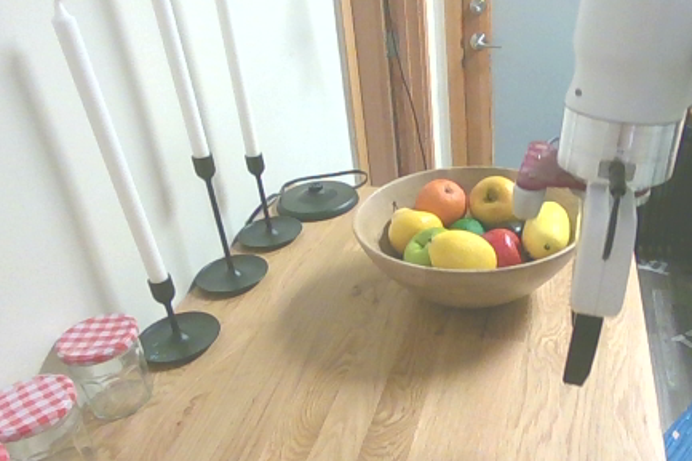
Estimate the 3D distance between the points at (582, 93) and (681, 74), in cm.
6.5
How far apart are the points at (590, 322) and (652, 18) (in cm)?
22.2
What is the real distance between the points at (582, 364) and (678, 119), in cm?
20.5
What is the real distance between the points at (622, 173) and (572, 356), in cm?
15.7
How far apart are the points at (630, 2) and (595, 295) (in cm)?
19.1
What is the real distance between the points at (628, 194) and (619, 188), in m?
0.041
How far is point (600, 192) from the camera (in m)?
0.450
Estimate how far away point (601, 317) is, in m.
0.482
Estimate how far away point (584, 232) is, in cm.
42.3
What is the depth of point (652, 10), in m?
0.399
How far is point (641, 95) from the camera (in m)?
0.426
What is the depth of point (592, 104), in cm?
44.1
